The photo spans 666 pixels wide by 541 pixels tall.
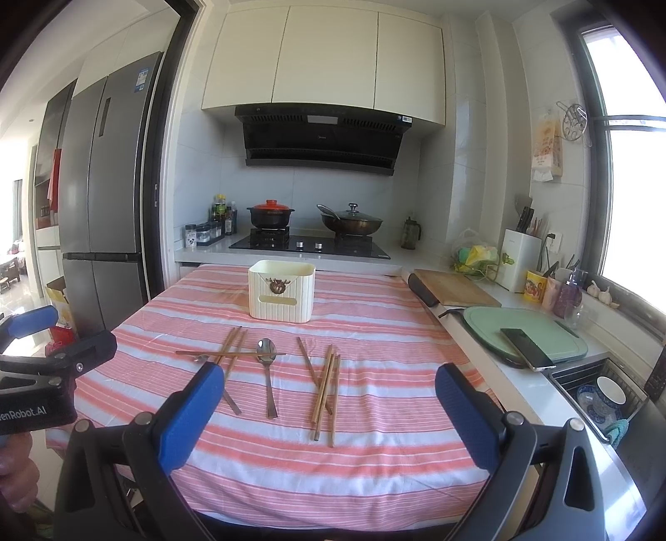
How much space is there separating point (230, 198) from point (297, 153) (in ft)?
1.69

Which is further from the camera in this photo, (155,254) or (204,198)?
(204,198)

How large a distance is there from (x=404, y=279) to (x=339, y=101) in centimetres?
89.9

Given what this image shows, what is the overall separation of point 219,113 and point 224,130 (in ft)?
0.85

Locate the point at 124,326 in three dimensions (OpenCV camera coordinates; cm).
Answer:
(-52.6, 10.1, 49.8)

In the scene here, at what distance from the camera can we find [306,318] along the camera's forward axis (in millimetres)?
643

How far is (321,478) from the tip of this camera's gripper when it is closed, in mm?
235

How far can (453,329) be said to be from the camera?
593 mm

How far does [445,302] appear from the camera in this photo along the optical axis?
2.171 ft

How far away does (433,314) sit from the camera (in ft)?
2.45

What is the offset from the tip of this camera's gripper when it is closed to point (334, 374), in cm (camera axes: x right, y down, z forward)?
(1.0, 12.7, 33.5)

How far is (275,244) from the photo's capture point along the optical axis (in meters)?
1.24

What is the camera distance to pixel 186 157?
96.8 centimetres

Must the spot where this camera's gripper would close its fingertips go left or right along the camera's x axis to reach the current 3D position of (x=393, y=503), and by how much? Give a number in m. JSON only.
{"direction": "right", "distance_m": 0.080}

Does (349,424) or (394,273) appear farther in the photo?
(394,273)

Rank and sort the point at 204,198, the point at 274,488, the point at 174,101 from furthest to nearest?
the point at 204,198 > the point at 174,101 > the point at 274,488

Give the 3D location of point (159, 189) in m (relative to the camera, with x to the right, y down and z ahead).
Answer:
(-0.718, -0.415, 0.854)

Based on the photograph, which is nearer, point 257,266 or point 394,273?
point 257,266

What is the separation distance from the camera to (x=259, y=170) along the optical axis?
1437mm

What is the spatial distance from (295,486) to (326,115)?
1.34 metres

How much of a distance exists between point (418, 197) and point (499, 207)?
0.61 meters

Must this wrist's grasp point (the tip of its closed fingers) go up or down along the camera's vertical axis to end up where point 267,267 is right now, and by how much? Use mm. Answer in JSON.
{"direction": "up", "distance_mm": 94}

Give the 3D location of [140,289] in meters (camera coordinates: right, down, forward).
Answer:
(-0.920, 0.006, 1.011)

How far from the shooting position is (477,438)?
2.68 inches

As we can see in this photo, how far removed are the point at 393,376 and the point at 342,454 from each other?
0.683ft

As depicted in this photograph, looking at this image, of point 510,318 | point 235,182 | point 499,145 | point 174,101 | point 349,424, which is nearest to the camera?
point 349,424

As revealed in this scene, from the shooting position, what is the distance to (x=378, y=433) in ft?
1.08
